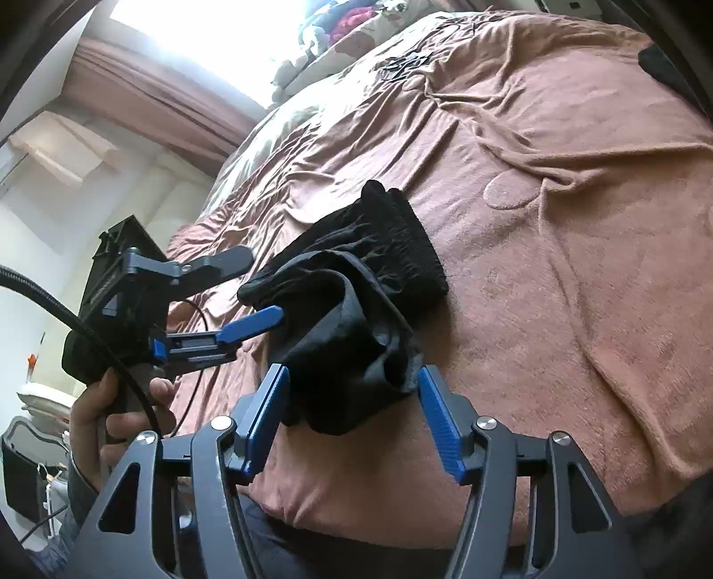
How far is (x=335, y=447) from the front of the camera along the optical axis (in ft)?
0.700

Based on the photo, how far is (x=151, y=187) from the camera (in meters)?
1.224

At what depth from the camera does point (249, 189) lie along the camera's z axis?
2.934ft

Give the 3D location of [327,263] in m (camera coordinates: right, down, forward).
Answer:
(-0.021, -0.030, 0.207)

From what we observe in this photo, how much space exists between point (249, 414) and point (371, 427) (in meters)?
0.145

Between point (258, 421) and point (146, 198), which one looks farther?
point (146, 198)

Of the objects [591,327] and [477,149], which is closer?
[591,327]

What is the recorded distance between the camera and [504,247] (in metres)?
0.192

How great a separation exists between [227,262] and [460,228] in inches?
7.44

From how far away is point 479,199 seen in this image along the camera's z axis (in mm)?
225

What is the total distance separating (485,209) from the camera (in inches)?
8.43

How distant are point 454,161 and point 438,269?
0.493ft

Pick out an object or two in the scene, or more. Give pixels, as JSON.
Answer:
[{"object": "pants", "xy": [357, 303]}, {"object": "window", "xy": [214, 30]}]

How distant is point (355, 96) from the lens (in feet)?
1.914

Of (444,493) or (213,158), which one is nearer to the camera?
(444,493)

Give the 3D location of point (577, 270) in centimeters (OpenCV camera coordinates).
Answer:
(14.6, -2.2, 14.3)

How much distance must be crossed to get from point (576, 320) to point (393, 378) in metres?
0.121

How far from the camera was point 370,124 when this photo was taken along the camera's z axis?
1.379 feet
